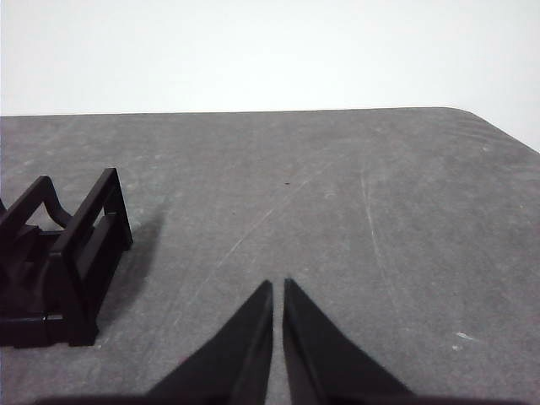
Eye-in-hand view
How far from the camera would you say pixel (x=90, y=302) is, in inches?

Pixel (x=90, y=302) sits about 10.6 in away.

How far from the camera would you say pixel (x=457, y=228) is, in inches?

Pixel (x=457, y=228) sits about 15.2 in away.

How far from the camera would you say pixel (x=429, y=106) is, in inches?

Pixel (x=429, y=106) sits about 29.2 in away.

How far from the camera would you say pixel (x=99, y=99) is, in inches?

Pixel (x=99, y=99) sits about 26.8 in away.

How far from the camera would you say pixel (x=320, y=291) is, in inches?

Pixel (x=320, y=291) sits about 12.1 in away.

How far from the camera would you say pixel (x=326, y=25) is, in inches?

Pixel (x=326, y=25) sits about 25.5 in away.

